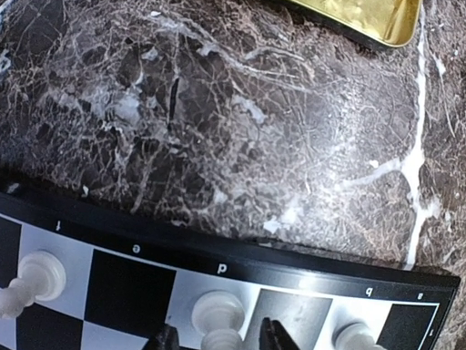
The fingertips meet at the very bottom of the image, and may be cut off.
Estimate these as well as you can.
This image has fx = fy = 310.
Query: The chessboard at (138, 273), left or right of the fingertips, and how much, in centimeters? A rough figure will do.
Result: 3 to the left
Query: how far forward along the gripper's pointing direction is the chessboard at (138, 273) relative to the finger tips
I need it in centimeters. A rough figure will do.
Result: 2
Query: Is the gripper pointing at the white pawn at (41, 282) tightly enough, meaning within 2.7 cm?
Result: No
